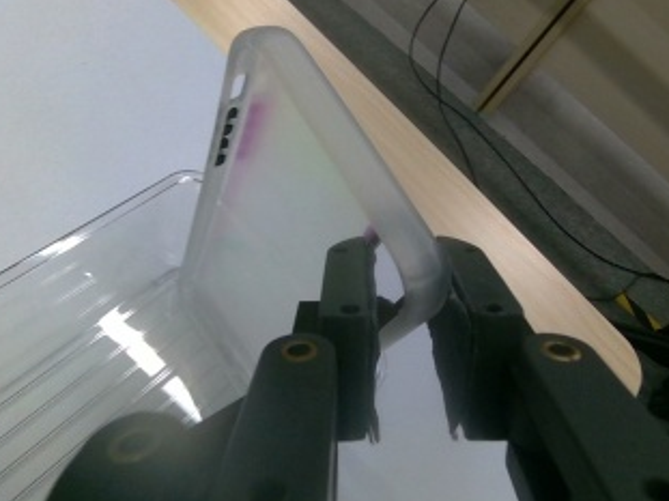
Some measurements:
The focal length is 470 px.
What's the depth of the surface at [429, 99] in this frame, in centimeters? About 144.2 cm
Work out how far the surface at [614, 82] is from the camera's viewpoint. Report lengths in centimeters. About 114.4 cm
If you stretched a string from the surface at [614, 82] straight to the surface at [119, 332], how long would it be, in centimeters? About 131.9 cm
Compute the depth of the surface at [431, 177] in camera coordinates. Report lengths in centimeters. About 33.5 cm
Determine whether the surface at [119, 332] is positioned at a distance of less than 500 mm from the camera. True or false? True
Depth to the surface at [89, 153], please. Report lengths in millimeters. About 236 mm
